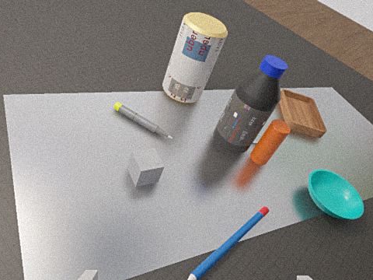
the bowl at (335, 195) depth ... 44.3 centimetres
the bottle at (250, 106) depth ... 39.0 centimetres
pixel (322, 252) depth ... 36.9 centimetres
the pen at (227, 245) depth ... 32.3 centimetres
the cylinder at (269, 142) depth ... 41.5 centimetres
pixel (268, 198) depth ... 40.3 centimetres
